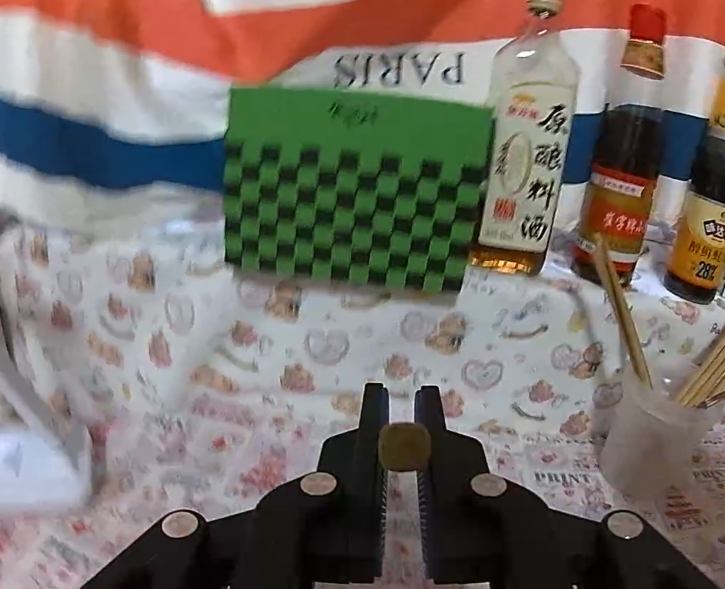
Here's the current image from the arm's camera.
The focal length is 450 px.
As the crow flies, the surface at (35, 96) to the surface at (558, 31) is 44.6 cm.
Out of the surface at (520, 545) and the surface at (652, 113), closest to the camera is the surface at (520, 545).
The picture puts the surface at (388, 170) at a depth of 27.7 cm.
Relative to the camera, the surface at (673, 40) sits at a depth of 28.9 cm.
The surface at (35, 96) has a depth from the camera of 27.5 cm.
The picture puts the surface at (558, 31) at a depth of 29.7 cm.
